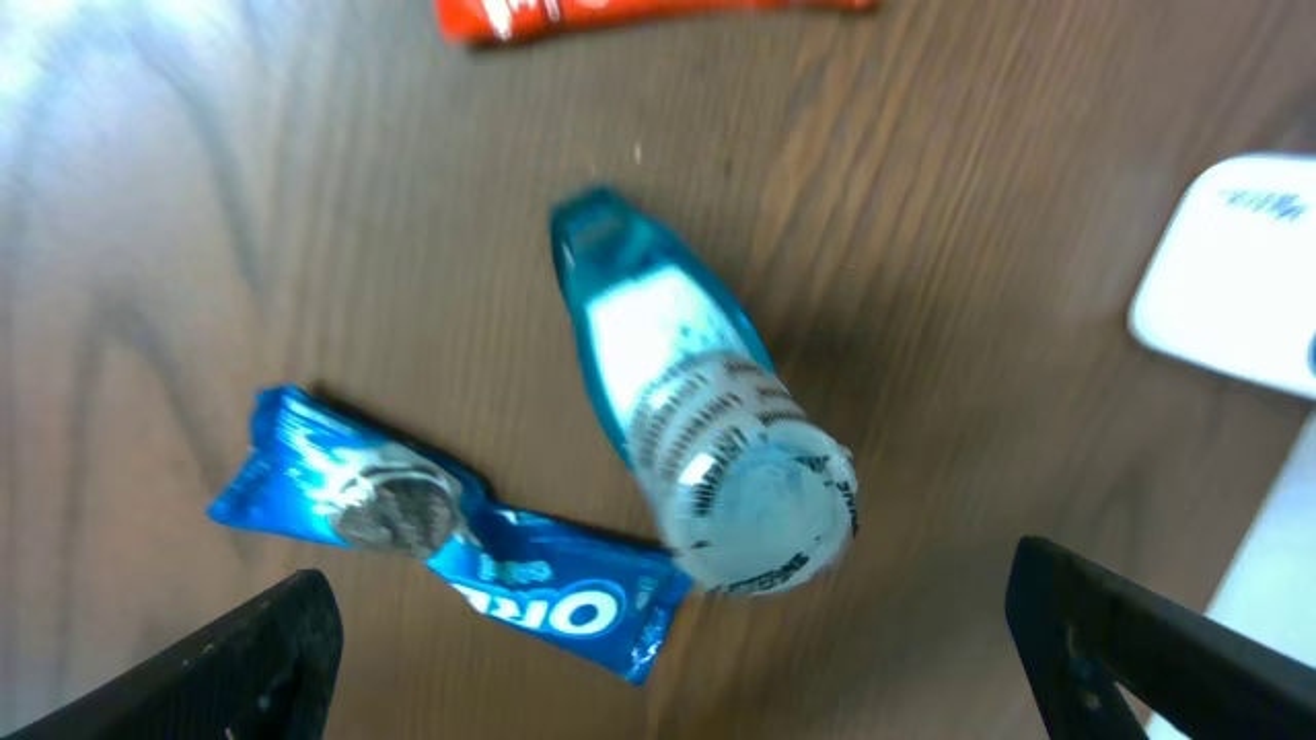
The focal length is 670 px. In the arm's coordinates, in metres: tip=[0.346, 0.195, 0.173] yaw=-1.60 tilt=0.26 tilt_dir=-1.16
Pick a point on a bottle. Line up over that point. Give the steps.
Bottle: pixel (743, 471)
Where the gripper would land: (546, 316)
Error right in the picture: about 0.016 m
Error up in the picture: about 0.017 m (measured in the arm's xy plane; from this camera angle, the point appears below the landing spot)
Picture right, in the arm's axes = (cos(yaw), sin(yaw)) = (cos(-1.60), sin(-1.60)) = (-0.029, -1.000)
Picture up, in the arm's axes = (-sin(yaw), cos(yaw)) = (1.000, -0.029)
Move = error right * picture right + error up * picture up = 0.016 * (-0.029, -1.000) + 0.017 * (1.000, -0.029) = (0.017, -0.016) m
Goal = tip + move = (0.346, 0.195) + (0.017, -0.016) = (0.363, 0.179) m
Distance to move = sqrt(0.017^2 + (-0.016)^2) = 0.023 m
Already lined up (within 0.02 m)? 0.023 >= 0.02, so no
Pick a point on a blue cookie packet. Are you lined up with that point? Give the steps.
Blue cookie packet: pixel (344, 486)
Where the gripper would land: (546, 316)
Error right in the picture: about -0.076 m
Error up in the picture: about -0.051 m
Picture right, in the arm's axes = (cos(yaw), sin(yaw)) = (cos(-1.60), sin(-1.60)) = (-0.029, -1.000)
Picture up, in the arm's axes = (-sin(yaw), cos(yaw)) = (1.000, -0.029)
Move = error right * picture right + error up * picture up = -0.076 * (-0.029, -1.000) + (-0.051) * (1.000, -0.029) = (-0.049, 0.077) m
Goal = tip + move = (0.346, 0.195) + (-0.049, 0.077) = (0.297, 0.272) m
Distance to move = sqrt((-0.049)^2 + 0.077^2) = 0.091 m
Lined up (within 0.02 m)? 0.091 >= 0.02, so no
